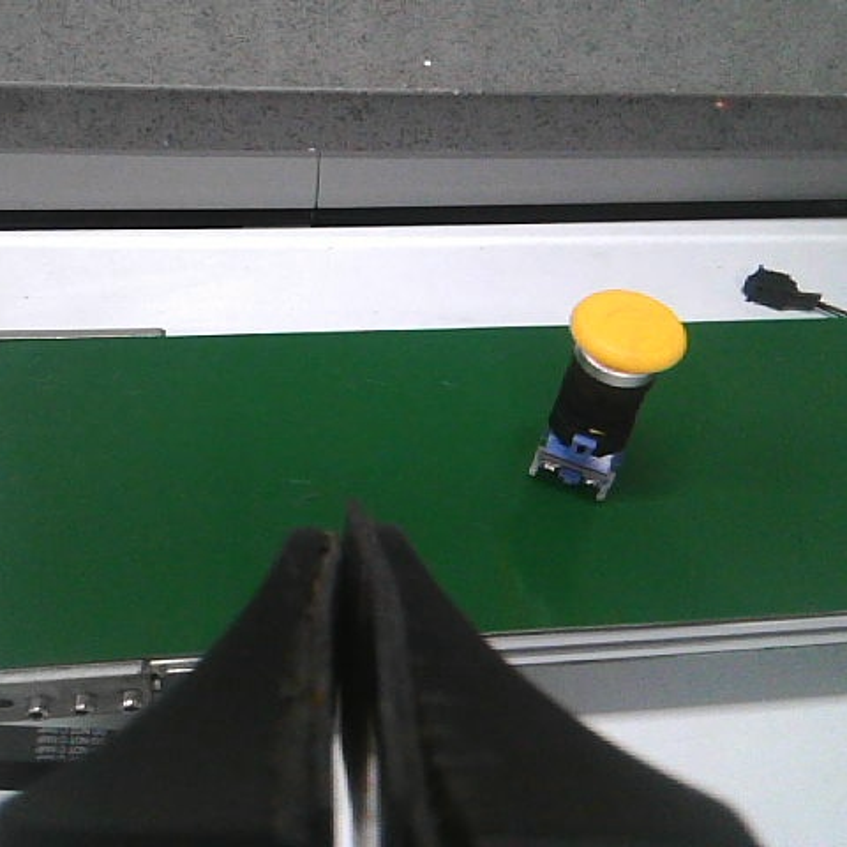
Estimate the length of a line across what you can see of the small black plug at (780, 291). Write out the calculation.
Physical size ≈ 4.4 cm
Opposite edges: (747, 280), (819, 304)
Apparent size = √((819 - 747)² + (304 - 280)²) = 76 px
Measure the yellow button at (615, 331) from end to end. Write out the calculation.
Physical size ≈ 3.7 cm
Opposite edges: (572, 331), (685, 331)
Apparent size = 685 - 572 = 113 px
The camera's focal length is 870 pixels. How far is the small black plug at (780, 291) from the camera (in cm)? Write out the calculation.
Depth = focal length · physical size / apparent size = 870 · 4.4 / 76 = 50.4 cm
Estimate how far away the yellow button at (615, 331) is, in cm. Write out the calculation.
Depth = focal length · physical size / apparent size = 870 · 3.7 / 113 = 28.5 cm
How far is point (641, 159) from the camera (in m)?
0.55
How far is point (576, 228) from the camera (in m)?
0.57
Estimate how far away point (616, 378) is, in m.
0.29
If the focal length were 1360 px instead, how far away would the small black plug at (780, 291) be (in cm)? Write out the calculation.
Depth = focal length · physical size / apparent size = 1360 · 4.4 / 76 = 78.7 cm
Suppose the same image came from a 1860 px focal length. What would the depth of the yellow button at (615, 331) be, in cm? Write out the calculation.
Depth = focal length · physical size / apparent size = 1860 · 3.7 / 113 = 60.9 cm
